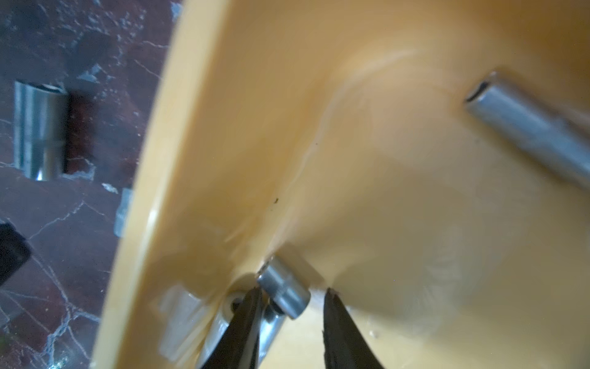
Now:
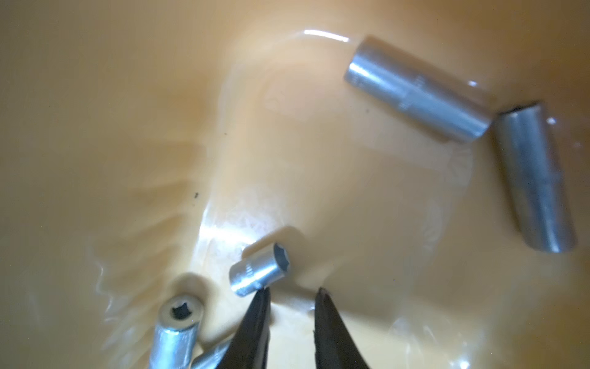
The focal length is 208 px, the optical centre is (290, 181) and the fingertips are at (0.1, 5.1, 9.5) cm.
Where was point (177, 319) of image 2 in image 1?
[233, 311]
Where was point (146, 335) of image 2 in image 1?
[209, 323]
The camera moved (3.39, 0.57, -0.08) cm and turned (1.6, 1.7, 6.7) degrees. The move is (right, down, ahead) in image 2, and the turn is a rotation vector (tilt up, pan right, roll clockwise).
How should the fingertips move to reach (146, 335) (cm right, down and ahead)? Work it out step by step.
Match in image 1: (209, 323)
Lens distortion: small
Corrected for the turn = (209, 323) rotated by (-1.6, -1.7, -6.7) degrees = (218, 343)
Shift in x = 218 - 146 = 72 px
Pixels from centre = 218 - 290 = -72 px
Depth = (focal length * move right - pixels from centre * move ahead) / shift = (208 * 3.39 - (-72) * (-0.08)) / 72 = (705.12 - 5.76) / 72 = 699.36 / 72 = 9.7 cm
Right of the camera: about -6.7 cm
Down from the camera: about 6.7 cm
Offset = (right, down, depth) - fingertips = (-6.7, 6.7, 9.7) - (0.1, 5.1, 9.5) = (-6.8, 1.6, 0.2) cm
Is that point where the fingertips would close? no
